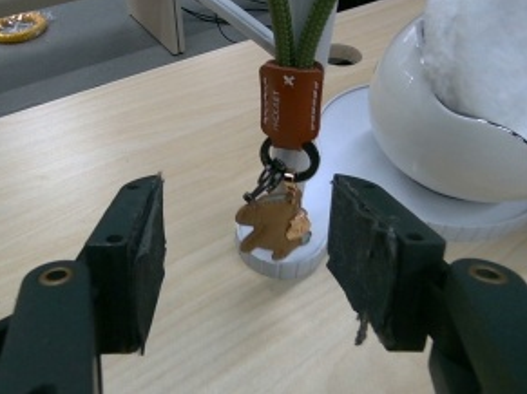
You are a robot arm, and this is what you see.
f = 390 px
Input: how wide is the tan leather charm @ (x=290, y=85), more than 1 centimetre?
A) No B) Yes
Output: B) Yes
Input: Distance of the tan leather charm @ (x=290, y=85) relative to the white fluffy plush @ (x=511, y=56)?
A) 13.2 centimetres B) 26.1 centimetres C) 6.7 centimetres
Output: A) 13.2 centimetres
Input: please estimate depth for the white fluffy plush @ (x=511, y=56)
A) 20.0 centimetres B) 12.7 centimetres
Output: A) 20.0 centimetres
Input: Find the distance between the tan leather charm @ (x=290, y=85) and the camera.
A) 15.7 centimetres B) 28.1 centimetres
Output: A) 15.7 centimetres
